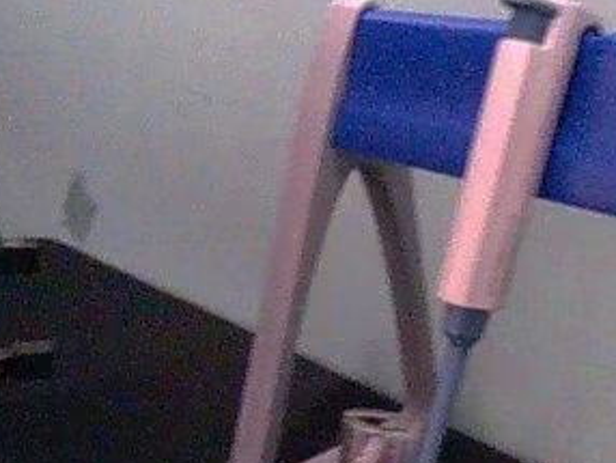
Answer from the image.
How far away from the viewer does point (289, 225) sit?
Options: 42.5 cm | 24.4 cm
42.5 cm
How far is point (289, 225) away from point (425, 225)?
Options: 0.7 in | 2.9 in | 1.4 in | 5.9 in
5.9 in
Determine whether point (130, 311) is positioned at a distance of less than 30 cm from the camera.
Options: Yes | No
No
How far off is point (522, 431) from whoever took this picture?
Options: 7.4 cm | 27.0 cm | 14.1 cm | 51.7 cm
51.7 cm
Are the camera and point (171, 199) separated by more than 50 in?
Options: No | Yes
No
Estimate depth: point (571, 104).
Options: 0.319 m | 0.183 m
0.319 m
